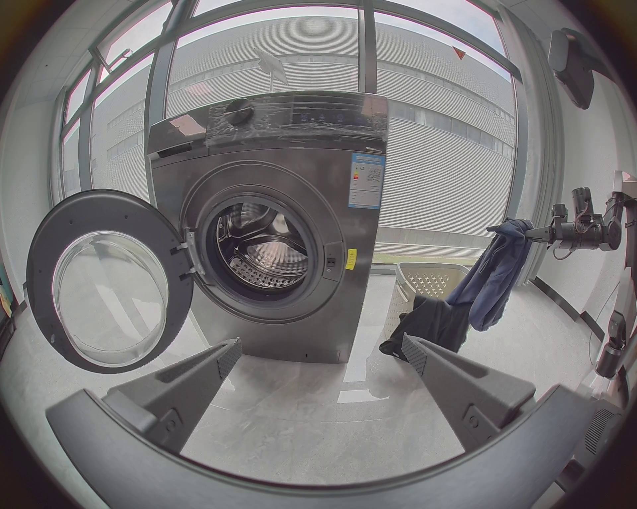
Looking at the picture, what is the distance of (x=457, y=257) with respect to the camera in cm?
128.4

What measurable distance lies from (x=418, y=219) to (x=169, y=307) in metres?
1.442

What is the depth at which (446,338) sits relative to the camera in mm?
466

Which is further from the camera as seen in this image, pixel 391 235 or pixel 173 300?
pixel 391 235

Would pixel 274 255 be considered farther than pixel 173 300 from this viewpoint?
Yes

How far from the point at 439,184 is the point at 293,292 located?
4.092 ft

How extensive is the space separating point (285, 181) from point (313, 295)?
0.973ft

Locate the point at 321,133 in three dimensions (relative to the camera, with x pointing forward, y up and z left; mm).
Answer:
(282, 227, -6)

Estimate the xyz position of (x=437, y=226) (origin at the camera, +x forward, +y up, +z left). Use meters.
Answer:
(1.166, 0.210, -0.926)

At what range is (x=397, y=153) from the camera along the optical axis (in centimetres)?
95.8

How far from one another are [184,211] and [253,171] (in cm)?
22.3

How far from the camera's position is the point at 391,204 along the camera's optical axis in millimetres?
1110

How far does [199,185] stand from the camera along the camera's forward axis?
34.1 centimetres

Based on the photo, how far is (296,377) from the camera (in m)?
0.556

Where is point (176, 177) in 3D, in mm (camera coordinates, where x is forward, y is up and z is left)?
(328, 190, 350)

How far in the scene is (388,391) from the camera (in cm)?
49.8

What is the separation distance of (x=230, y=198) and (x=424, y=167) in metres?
1.210

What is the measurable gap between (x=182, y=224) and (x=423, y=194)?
4.423 feet

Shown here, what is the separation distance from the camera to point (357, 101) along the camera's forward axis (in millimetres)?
256

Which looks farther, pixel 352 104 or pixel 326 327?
pixel 326 327

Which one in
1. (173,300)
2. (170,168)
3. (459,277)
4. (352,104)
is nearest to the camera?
(352,104)

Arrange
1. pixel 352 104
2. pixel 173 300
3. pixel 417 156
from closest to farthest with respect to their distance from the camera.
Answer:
pixel 352 104, pixel 173 300, pixel 417 156

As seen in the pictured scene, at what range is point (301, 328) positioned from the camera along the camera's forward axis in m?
0.509
